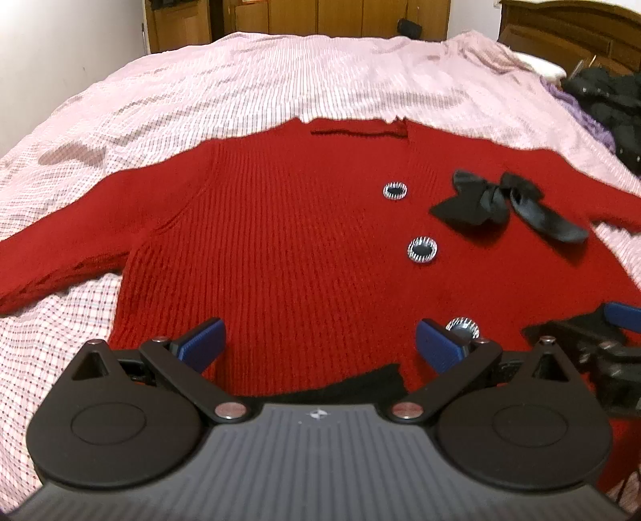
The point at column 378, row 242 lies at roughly 8.9 inches from the camera.
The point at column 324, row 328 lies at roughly 7.1 inches from the camera.
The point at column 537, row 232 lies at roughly 9.2 inches from the camera.
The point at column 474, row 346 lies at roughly 3.7 inches from the camera.
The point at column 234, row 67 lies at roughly 24.9 inches from the camera.
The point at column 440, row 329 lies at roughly 4.8 inches from the camera.
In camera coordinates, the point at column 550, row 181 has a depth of 11.4 inches.
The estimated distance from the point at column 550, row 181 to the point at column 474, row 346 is 12.9 inches.
